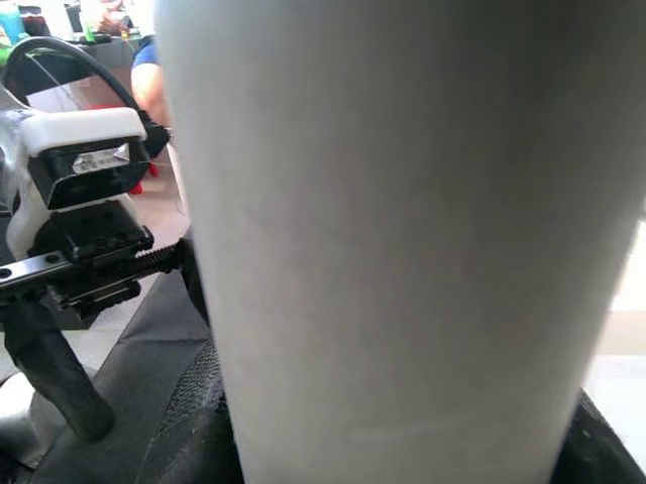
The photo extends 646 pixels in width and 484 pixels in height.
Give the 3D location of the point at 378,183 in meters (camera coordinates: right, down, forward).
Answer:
(0.006, -0.006, 0.043)

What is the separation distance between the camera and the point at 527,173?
4.2 cm

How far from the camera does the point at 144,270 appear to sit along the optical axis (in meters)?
0.225

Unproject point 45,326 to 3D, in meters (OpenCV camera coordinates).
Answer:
(-0.136, 0.045, 0.201)

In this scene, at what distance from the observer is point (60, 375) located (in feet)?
0.667

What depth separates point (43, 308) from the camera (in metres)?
0.202

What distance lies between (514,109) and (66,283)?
0.211 metres

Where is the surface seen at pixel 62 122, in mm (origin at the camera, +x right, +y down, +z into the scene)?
(-97, -42, 151)

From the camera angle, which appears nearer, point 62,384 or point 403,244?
point 403,244

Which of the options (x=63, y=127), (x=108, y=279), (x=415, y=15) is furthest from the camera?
(x=108, y=279)

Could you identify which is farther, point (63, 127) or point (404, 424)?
point (63, 127)

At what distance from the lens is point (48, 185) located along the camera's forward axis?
15.4cm

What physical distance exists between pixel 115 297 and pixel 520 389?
213 millimetres

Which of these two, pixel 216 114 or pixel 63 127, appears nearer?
pixel 216 114

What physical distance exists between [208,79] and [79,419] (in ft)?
0.732

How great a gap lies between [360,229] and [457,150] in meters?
0.013

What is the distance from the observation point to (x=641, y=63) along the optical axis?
40 mm

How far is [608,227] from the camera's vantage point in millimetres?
47

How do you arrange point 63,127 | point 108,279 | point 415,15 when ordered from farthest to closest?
point 108,279 → point 63,127 → point 415,15

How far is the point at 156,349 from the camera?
260 millimetres

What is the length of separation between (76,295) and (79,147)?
83 millimetres

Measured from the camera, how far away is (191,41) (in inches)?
1.77

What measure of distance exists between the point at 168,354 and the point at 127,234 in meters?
0.091
